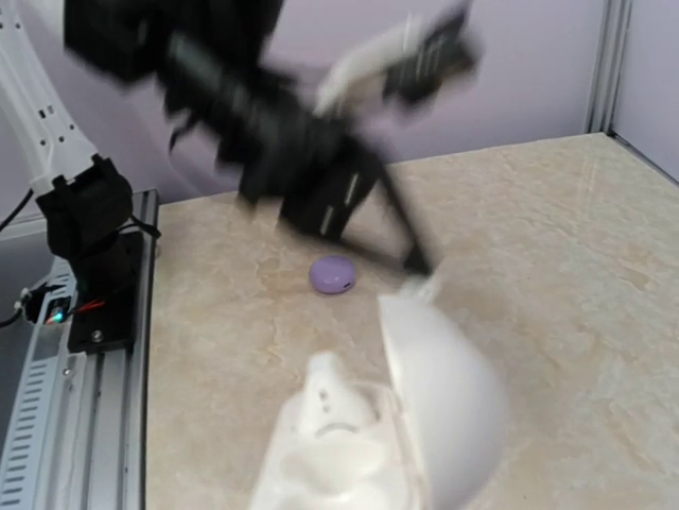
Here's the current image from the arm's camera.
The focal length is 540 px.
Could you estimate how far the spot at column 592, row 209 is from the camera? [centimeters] Its depth is about 64.9 cm.
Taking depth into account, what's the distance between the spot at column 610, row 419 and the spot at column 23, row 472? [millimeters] Approximately 490 mm.
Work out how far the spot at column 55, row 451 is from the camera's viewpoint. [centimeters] The spot at column 55, row 451 sits about 41.6 cm away.
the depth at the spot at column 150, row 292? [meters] Around 0.581 m.
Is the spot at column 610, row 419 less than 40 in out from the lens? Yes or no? yes
